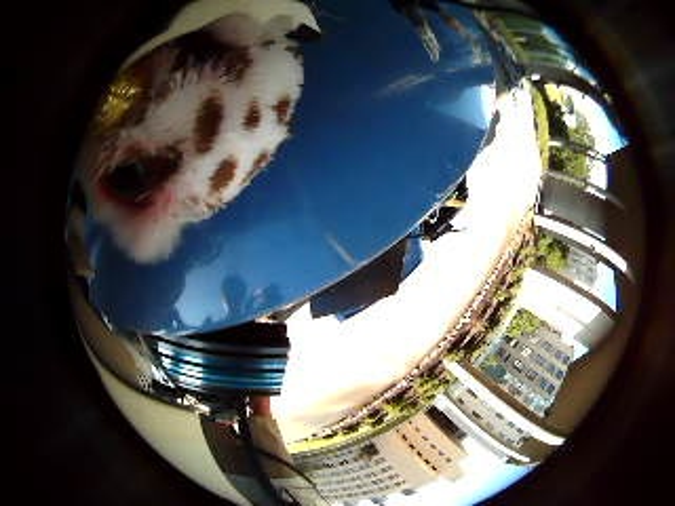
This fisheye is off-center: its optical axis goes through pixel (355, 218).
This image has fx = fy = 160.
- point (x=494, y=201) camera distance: 224.0 cm
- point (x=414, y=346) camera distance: 237.5 cm
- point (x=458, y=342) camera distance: 337.0 cm
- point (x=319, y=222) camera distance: 10.6 cm
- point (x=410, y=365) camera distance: 275.0 cm
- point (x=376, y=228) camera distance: 12.8 cm
